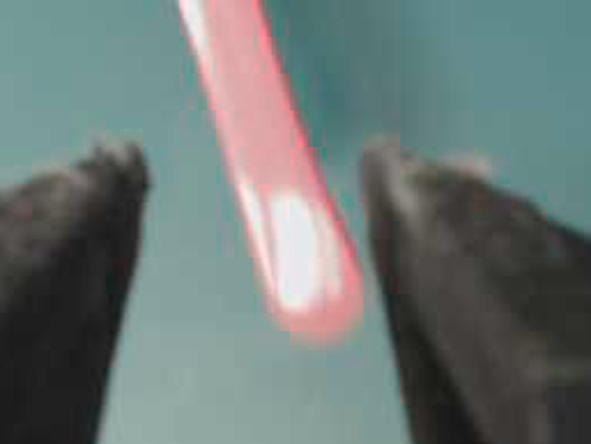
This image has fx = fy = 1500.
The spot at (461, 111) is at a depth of 28.5 cm.
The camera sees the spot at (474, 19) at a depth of 27.9 cm.
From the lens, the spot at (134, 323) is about 29.6 cm away.
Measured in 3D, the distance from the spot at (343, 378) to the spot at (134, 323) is 4.3 cm.
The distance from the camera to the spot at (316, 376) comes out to 30.0 cm.
